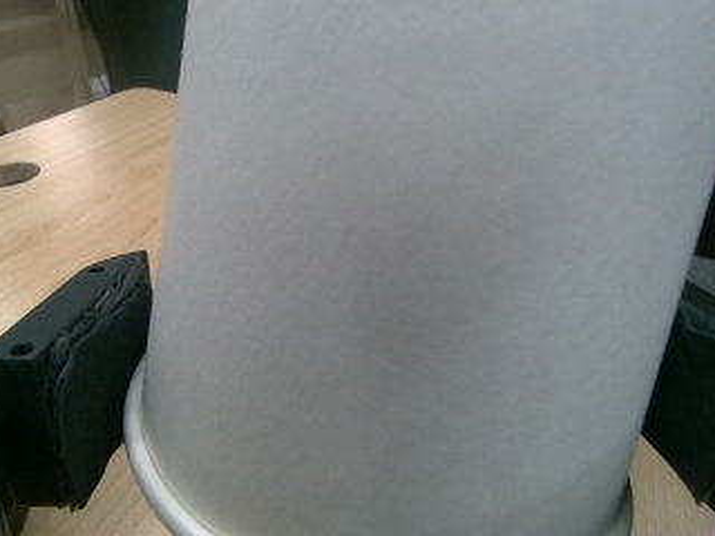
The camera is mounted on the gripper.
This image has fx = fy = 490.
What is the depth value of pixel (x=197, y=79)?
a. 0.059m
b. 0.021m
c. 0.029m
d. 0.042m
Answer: a
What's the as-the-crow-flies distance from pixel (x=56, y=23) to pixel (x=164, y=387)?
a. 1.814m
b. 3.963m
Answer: a
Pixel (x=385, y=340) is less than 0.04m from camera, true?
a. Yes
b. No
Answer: b
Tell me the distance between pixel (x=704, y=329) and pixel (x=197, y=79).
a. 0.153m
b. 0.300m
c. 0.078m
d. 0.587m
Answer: c
